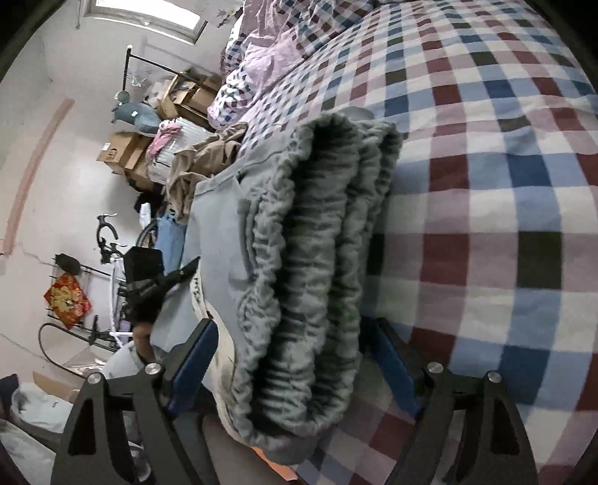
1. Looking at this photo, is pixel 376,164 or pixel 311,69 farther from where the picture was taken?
pixel 311,69
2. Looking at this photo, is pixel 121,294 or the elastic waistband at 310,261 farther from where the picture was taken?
pixel 121,294
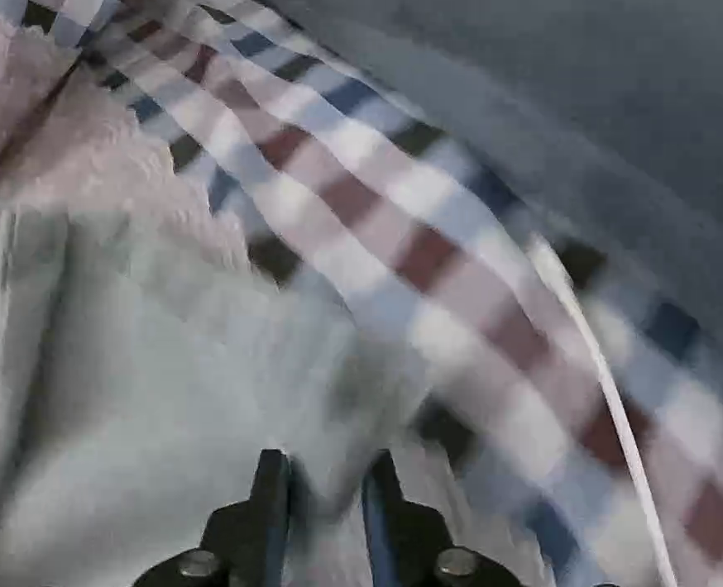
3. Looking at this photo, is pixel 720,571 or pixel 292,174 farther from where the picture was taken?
pixel 292,174
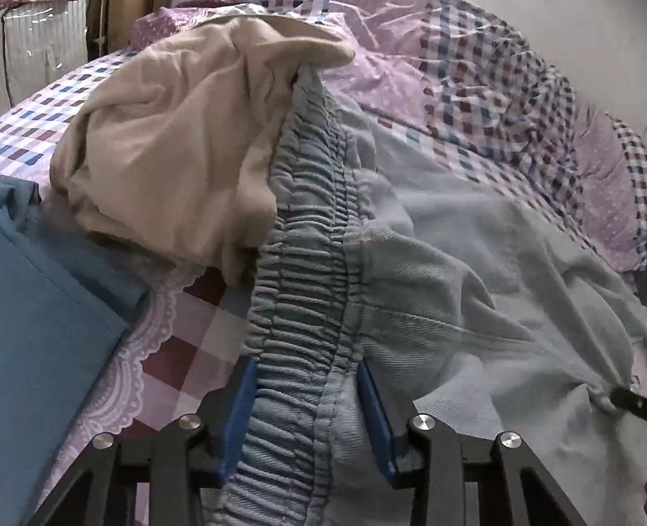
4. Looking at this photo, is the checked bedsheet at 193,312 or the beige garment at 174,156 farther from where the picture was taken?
checked bedsheet
